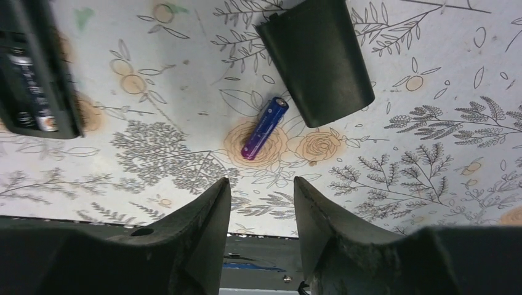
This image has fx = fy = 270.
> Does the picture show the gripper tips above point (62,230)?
Yes.
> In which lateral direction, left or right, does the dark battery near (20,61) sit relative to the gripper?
Left.
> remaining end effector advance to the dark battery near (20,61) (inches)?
Approximately 0.9 in.
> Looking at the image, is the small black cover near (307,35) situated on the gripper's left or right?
Right.
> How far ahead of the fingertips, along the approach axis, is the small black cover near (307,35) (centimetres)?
Approximately 3.5 cm.
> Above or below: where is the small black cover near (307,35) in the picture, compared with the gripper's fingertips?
Above.
